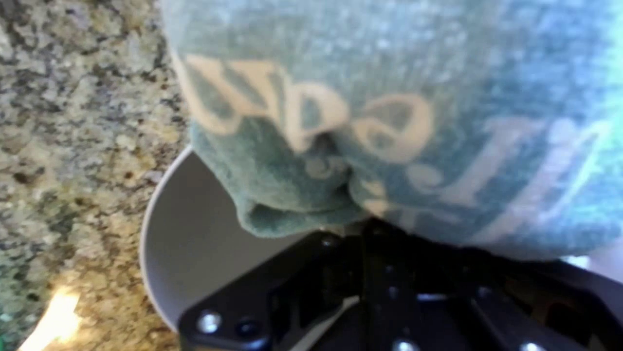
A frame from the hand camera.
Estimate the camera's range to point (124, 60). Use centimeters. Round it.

~18 cm.

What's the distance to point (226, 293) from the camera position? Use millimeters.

~94 mm.

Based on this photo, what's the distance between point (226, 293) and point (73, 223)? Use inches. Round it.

~7 in.

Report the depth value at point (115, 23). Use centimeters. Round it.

~17 cm.

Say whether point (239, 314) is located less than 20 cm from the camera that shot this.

Yes.

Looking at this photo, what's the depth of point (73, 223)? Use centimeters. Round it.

~21 cm.

